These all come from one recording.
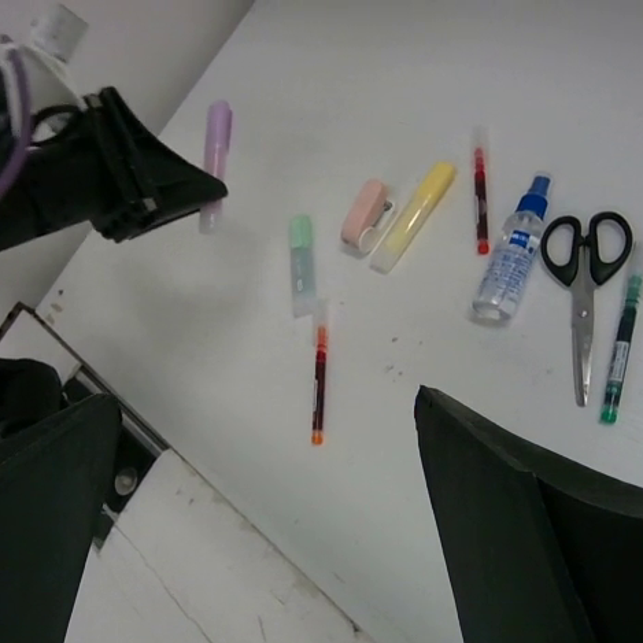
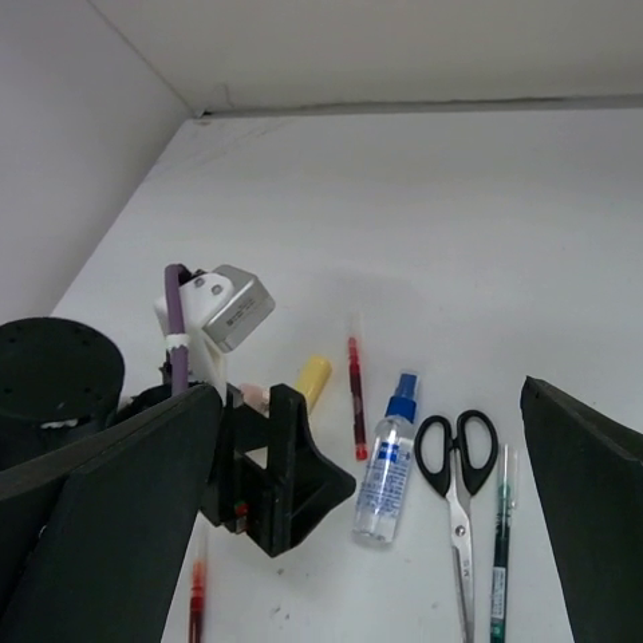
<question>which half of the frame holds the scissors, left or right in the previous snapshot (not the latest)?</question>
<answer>right</answer>
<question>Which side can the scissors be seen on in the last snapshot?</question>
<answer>right</answer>
